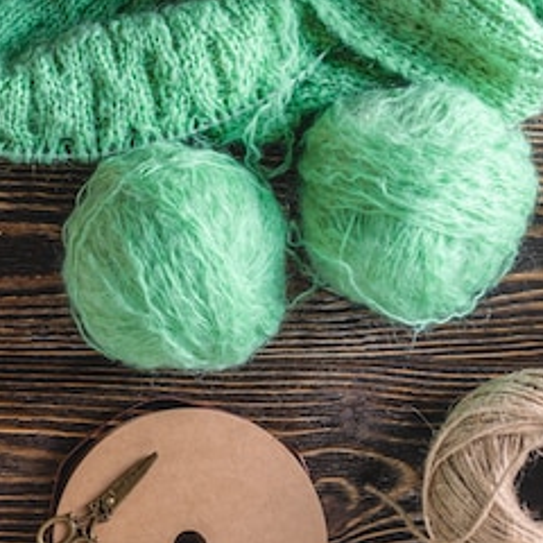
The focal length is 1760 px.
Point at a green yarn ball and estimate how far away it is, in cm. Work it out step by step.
Position in the image: (415, 200)
Endpoints: (311, 261), (523, 136)
Apparent size = √((523 − 311)² + (261 − 136)²) = 246 px
True size ≈ 10.4 cm
Depth = focal length × true size ÷ apparent size = 1760 × 10.4 ÷ 246 = 74.4 cm
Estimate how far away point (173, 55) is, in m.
0.765
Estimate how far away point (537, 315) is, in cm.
80.3
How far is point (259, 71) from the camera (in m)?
0.771
